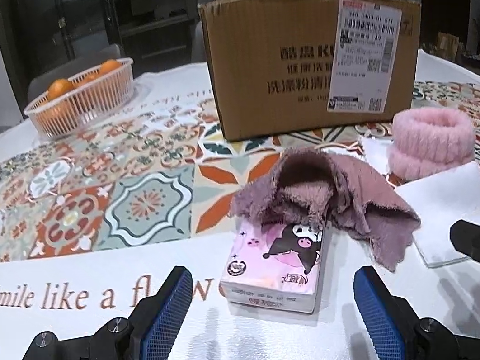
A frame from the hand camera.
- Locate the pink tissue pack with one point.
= (276,265)
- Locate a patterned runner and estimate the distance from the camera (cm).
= (95,198), 25.0 cm
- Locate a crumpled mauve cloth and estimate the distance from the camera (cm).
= (344,198), 18.4 cm
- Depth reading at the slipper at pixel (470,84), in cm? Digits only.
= Not found
